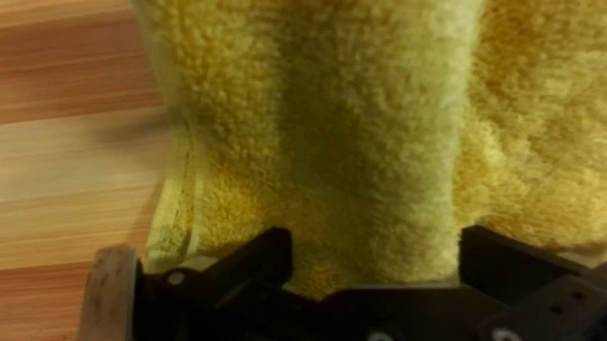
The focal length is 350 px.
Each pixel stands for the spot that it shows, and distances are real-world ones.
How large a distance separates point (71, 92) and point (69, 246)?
0.065 meters

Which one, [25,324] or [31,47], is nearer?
[31,47]

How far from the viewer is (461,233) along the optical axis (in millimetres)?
116

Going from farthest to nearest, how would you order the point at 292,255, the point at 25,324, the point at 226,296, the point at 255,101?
the point at 25,324, the point at 292,255, the point at 255,101, the point at 226,296

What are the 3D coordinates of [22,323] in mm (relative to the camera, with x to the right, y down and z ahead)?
(-128, 70, 159)

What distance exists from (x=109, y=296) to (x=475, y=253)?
10.7 centimetres

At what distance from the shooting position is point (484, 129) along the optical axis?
10.7 cm

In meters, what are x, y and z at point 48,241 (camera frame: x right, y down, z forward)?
(-0.104, 0.029, 0.142)

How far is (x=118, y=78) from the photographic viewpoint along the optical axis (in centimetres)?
11.7

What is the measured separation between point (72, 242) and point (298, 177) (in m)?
0.100

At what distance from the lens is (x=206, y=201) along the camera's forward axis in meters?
0.122

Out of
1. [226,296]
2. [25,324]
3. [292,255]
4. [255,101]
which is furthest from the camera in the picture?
[25,324]

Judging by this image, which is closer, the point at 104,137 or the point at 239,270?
the point at 239,270

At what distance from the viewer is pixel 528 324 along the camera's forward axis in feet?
0.234

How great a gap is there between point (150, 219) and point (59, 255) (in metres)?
0.045

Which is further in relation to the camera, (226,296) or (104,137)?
(104,137)

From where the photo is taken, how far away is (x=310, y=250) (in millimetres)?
123

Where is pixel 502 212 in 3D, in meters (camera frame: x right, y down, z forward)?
(0.067, 0.014, 0.117)

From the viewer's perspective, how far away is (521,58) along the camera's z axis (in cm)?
9.9

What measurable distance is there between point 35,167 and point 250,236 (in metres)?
0.085

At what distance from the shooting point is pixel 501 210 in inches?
4.58

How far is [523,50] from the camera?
9.7 cm

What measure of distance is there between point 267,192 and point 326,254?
0.030 meters
